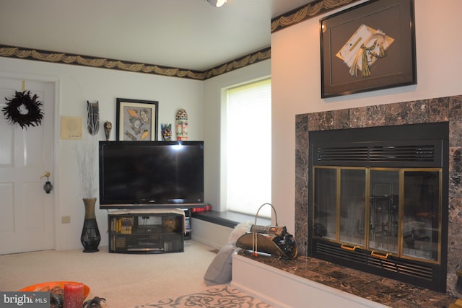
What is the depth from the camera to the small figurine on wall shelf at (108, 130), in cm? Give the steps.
Opposite edges: (107, 120), (107, 140)
Physical span parallel to the image plane ≈ 25.9 cm
Apparent span = 140 - 120 = 20 px
Focal length ≈ 380 px
Distance = focal length · physical span / apparent span = 380 · 25.9 / 20 = 492.1 cm
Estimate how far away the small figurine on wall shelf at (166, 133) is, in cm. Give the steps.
Opposite edges: (166, 123), (166, 141)
Physical span parallel to the image plane ≈ 24.4 cm
Apparent span = 141 - 123 = 18 px
Distance = focal length · physical span / apparent span = 380 · 24.4 / 18 = 515.1 cm
